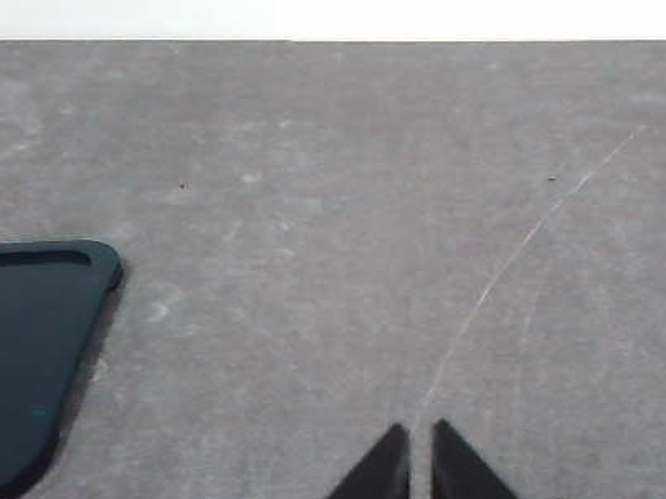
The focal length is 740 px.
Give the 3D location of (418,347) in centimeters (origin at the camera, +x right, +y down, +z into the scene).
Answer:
(3.7, 4.3, 32.3)

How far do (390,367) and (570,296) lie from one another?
103mm

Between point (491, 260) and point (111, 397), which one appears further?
point (491, 260)

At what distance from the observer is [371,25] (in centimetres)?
69.3

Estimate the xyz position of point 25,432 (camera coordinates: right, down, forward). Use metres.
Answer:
(-0.111, 0.067, 0.285)

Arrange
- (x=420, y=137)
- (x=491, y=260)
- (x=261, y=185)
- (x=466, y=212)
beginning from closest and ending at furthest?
(x=491, y=260) < (x=466, y=212) < (x=261, y=185) < (x=420, y=137)

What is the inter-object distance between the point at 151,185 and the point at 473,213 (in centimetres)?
19.2

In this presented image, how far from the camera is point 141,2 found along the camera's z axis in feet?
2.257

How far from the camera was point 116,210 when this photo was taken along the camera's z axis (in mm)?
435

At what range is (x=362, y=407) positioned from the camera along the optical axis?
0.966 ft

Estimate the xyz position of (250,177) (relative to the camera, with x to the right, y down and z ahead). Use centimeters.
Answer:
(-5.0, -4.4, 46.7)

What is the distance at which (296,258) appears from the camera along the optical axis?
0.388 metres

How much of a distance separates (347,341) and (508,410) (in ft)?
0.257

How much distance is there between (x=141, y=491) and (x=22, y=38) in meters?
0.555

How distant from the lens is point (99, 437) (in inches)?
11.33

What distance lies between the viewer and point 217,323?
34.4 cm

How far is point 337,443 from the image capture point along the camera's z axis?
27.9 cm

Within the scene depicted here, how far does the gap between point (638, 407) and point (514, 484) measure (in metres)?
0.068

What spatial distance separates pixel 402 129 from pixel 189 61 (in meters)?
0.223

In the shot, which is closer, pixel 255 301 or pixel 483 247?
pixel 255 301

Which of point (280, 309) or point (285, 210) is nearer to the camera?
point (280, 309)

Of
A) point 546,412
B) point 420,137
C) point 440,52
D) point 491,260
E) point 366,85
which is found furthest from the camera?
point 440,52

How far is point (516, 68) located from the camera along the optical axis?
63.7 centimetres
